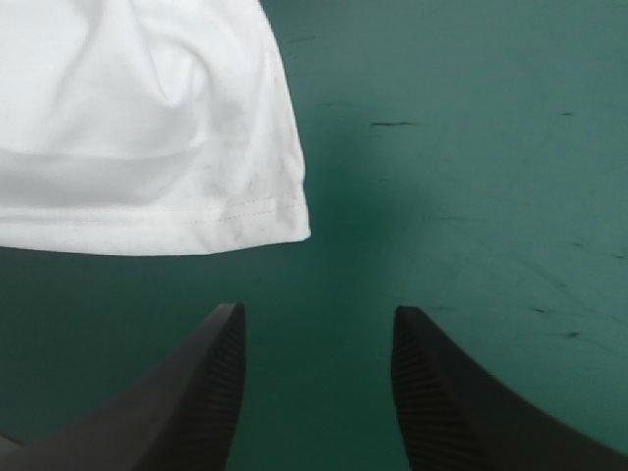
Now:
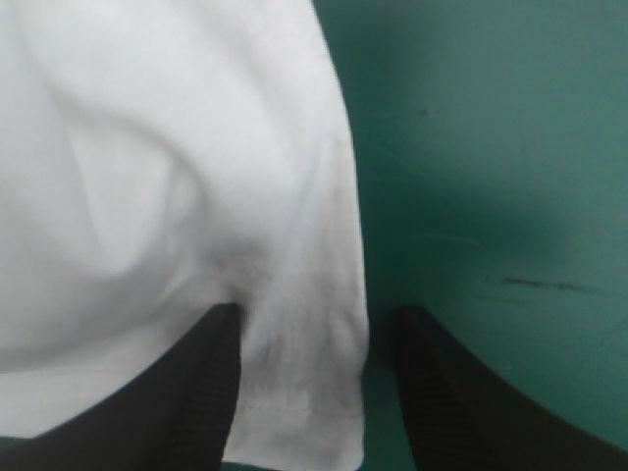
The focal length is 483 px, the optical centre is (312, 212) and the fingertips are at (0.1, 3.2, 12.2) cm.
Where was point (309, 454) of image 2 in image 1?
[278, 232]
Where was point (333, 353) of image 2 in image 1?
[285, 173]
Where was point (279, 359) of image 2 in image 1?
[257, 185]
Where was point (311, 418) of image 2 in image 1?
[277, 212]
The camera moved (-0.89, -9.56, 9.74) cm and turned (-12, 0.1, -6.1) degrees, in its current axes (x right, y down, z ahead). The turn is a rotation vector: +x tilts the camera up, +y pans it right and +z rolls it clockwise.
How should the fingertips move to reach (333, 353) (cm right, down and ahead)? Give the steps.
Match in image 1: (285, 173)
Lens distortion: small
Without the rotation = (285, 173) rotated by (12, -0.1, 6.1) degrees = (293, 65)
Shift in y = 65 - 353 = -288 px
Pixels from centre = 65 - 212 = -147 px
Depth = (focal length * move down - pixels from centre * move ahead) / shift = (483 * (-9.56) - (-147) * 9.74) / (-288) = (-4617.48 - (-1431.78)) / (-288) = -3185.7 / (-288) = 11.1 cm
Right of the camera = (x - centre x) * depth / focal length = (333 - 312) * 11.1 / 483 = 0.5 cm
Down from the camera = (y - centre y) * depth / focal length = (353 - 212) * 11.1 / 483 = 3.2 cm
Offset = (right, down, depth) - fingertips = (0.5, 3.2, 11.1) - (0.1, 3.2, 12.2) = (0.4, 0.0, -1.1) cm
Is that point where the fingertips would close? yes
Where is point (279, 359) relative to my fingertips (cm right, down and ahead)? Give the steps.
Match in image 1: (257, 185)
Lens distortion: small
Without the rotation = (257, 185) rotated by (12, -0.1, 6.1) degrees = (263, 75)
Shift in y = 75 - 359 = -284 px
Pixels from centre = 75 - 212 = -137 px
Depth = (focal length * move down - pixels from centre * move ahead) / shift = (483 * (-9.56) - (-137) * 9.74) / (-284) = (-4617.48 - (-1334.38)) / (-284) = -3283.1 / (-284) = 11.6 cm
Right of the camera = (x - centre x) * depth / focal length = (279 - 312) * 11.6 / 483 = -0.8 cm
Down from the camera = (y - centre y) * depth / focal length = (359 - 212) * 11.6 / 483 = 3.5 cm
Offset = (right, down, depth) - fingertips = (-0.8, 3.5, 11.6) - (0.1, 3.2, 12.2) = (-0.9, 0.3, -0.6) cm
Is that point where the fingertips would close? yes
